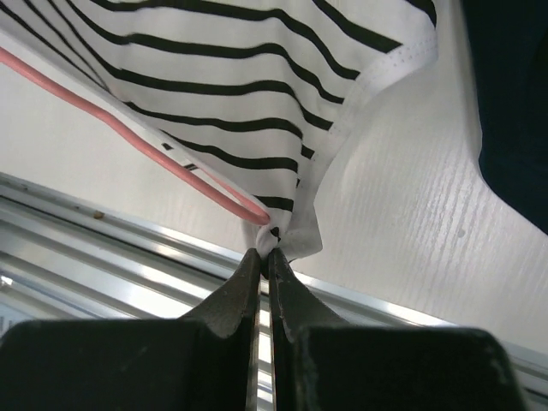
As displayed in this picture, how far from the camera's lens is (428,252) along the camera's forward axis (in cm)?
21.3

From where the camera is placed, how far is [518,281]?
0.662 ft

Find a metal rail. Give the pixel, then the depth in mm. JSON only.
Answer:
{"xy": [104, 248], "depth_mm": 283}

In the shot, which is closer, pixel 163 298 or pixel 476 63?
pixel 476 63

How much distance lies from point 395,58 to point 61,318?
33.4 centimetres

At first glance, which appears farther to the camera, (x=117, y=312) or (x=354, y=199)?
(x=117, y=312)

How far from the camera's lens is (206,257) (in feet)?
0.842

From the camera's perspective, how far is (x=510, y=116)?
17.0cm

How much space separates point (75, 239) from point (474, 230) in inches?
12.06

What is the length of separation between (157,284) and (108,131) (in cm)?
12.9

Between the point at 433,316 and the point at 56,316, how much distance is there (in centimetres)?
31.4

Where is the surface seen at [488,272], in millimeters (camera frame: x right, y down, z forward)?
(133, 40, 206)

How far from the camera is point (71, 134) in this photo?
274 mm

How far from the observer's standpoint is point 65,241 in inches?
11.47

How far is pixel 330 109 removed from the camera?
195 millimetres

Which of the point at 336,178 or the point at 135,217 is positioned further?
the point at 135,217

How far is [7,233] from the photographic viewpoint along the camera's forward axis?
30.6 cm

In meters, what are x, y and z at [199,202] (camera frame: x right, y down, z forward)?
(-0.056, -0.004, 0.252)
